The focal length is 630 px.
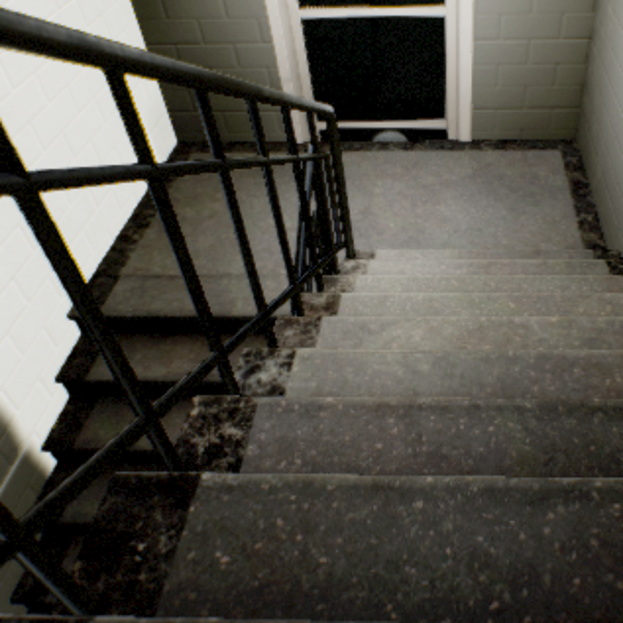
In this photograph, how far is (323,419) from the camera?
4.72 feet

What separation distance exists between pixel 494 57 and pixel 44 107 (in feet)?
8.85

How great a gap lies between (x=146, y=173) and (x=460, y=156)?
3.57 metres

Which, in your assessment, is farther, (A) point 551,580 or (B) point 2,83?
(B) point 2,83

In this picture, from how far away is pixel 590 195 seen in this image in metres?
3.80

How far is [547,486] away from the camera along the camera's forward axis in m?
1.04

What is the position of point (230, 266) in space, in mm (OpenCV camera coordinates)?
(-440, -278, 3825)

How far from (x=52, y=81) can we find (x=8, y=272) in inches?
41.2

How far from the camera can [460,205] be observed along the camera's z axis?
3924 mm

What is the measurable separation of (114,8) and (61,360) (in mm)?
2170

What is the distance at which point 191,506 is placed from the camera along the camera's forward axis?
3.76ft

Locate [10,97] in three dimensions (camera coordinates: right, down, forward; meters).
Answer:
(-1.39, -1.03, 3.25)

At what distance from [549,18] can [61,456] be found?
384cm

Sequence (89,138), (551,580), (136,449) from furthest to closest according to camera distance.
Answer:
1. (89,138)
2. (136,449)
3. (551,580)

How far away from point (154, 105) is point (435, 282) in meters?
2.83

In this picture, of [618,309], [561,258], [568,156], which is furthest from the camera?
[568,156]

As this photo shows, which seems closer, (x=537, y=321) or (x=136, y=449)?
(x=537, y=321)

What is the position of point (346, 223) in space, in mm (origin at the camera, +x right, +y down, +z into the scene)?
(190, -448, 3130)

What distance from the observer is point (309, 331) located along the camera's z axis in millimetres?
2127

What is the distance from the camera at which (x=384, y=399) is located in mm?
1444

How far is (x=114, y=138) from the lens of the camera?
414 centimetres

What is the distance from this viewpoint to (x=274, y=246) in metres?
3.90

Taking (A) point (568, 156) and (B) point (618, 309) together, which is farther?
(A) point (568, 156)
